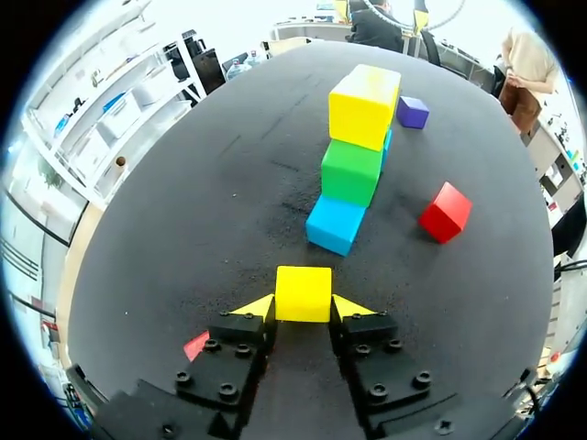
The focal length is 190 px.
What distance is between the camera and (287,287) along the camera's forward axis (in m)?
0.101

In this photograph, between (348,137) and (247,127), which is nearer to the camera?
(348,137)

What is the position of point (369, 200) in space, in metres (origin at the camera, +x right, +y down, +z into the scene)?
(0.040, -0.014, 0.110)

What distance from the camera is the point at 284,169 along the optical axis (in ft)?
0.577

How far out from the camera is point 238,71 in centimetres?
138.5

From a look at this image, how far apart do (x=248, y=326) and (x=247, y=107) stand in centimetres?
28.0

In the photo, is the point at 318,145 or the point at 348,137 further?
the point at 318,145

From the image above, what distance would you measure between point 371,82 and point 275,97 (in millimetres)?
211

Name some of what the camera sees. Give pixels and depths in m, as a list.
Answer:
- yellow cube [304, 292]: 0.098 m

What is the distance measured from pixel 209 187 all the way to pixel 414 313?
0.212 meters

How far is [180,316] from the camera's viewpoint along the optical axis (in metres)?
0.124

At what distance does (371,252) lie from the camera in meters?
0.134

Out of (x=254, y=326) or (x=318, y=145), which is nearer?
(x=254, y=326)

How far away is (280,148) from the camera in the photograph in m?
0.190

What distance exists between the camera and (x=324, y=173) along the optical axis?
10.3 centimetres

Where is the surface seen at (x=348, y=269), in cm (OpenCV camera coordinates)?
(3.2, 3.1, 13.1)

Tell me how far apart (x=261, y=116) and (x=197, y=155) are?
97mm

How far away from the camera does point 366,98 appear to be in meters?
0.075
